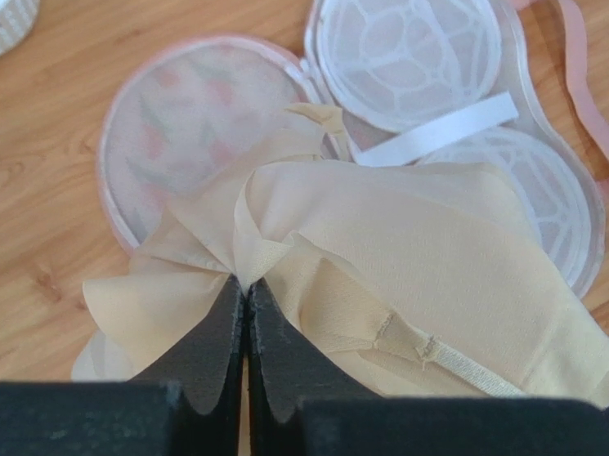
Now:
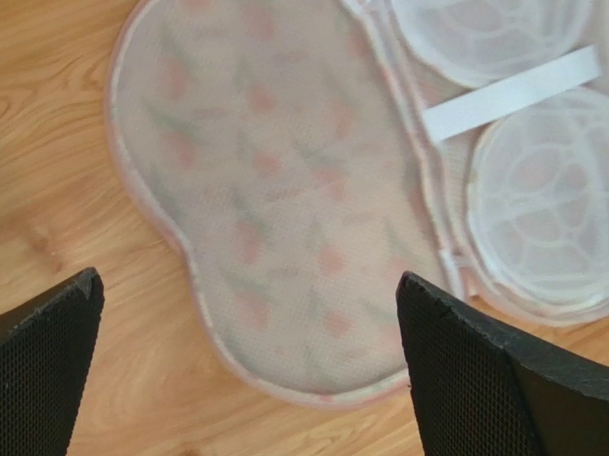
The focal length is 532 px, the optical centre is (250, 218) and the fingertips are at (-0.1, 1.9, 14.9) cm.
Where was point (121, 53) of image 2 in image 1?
[108, 123]
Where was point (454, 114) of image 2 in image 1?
[384, 155]
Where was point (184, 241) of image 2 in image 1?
[158, 272]
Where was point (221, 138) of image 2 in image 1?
[190, 186]
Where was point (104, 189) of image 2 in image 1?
[95, 232]
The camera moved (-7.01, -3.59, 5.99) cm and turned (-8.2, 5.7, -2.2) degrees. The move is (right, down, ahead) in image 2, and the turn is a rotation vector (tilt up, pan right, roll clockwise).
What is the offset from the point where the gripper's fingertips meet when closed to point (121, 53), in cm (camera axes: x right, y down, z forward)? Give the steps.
Same point in image 1: (108, 123)
Lens distortion: small
With the camera's turn undone = (108, 123) rotated by (8.2, -5.7, 2.2) degrees = (48, 30)
Disparity in x = 48 - 121 = -73 px
Pixels from centre = 48 - 250 = -202 px
Depth = (focal length × move right - pixels from centre × move ahead) / disparity = (532 × (-7.01) - (-202) × 5.99) / (-73) = (-3729.32 - (-1209.98)) / (-73) = -2519.34 / (-73) = 34.5 cm
Right of the camera = (x - centre x) × depth / focal length = (121 - 250) × 34.5 / 532 = -8.4 cm
Down from the camera = (y - centre y) × depth / focal length = (53 - 218) × 34.5 / 532 = -10.7 cm
From the fingertips = (right, down, depth) - fingertips = (-8.4, -10.7, 34.5) - (-0.1, 1.9, 14.9) = (-8.3, -12.6, 19.6) cm
Is that point where the fingertips would close? no
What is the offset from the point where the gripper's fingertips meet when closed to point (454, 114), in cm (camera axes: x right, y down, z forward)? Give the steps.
Same point in image 1: (384, 155)
Lens distortion: small
With the camera's turn undone = (384, 155) rotated by (8.2, -5.7, 2.2) degrees = (335, 82)
Disparity in x = 335 - 454 = -119 px
Pixels from centre = 335 - 250 = 85 px
Depth = (focal length × move right - pixels from centre × move ahead) / disparity = (532 × (-7.01) - 85 × 5.99) / (-119) = (-3729.32 - 509.15) / (-119) = -4238.47 / (-119) = 35.6 cm
Right of the camera ≈ 13.8 cm
Down from the camera ≈ -7.0 cm
From the fingertips = (right, down, depth) - fingertips = (13.8, -7.0, 35.6) - (-0.1, 1.9, 14.9) = (13.9, -8.9, 20.7) cm
Is that point where the fingertips would close? no
